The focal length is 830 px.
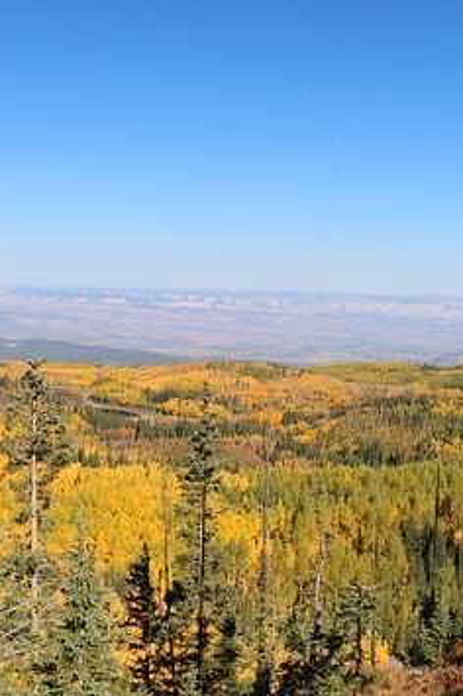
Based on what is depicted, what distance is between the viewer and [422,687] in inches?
1024

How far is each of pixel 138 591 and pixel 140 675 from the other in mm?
5325

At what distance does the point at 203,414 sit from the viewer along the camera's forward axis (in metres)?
37.7

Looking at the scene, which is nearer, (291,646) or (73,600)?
(73,600)

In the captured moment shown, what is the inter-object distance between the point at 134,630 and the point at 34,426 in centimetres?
1984

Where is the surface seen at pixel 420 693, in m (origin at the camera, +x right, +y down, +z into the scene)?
(5.65, 10.18, 25.13)

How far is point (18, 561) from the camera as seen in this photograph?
26.5 m

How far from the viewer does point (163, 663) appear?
140 ft

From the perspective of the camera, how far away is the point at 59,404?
3056cm

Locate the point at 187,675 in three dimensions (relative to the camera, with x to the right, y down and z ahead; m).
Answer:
(-2.09, 16.25, 43.26)

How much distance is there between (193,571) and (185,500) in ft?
11.5

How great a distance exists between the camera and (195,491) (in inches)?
1532

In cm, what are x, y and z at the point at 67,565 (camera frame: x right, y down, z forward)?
(-462, 618, 2487)

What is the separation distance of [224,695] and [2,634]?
25218 millimetres

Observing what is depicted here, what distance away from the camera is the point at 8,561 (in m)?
25.5

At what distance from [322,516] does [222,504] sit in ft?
110

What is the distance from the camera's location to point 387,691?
1025 inches

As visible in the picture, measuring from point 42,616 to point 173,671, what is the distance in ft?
58.0

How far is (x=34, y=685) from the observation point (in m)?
24.1
